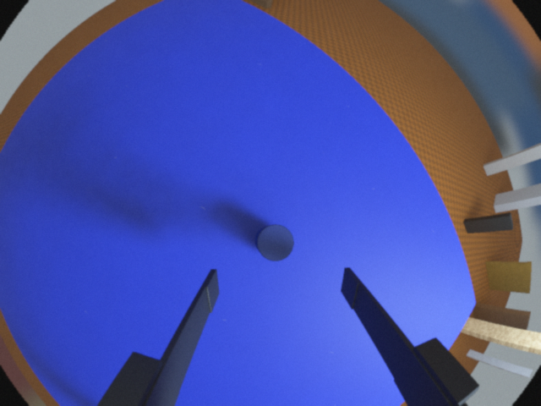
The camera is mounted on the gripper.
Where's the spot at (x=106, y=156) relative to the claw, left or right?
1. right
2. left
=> 2. left
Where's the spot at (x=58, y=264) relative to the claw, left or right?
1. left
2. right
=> 1. left
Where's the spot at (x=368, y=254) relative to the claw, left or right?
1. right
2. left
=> 1. right
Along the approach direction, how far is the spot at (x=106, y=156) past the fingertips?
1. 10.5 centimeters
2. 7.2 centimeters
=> 2. 7.2 centimeters
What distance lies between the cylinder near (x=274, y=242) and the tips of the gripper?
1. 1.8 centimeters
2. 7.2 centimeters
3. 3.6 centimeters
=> 3. 3.6 centimeters
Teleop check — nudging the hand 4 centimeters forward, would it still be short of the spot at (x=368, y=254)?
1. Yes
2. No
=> 1. Yes
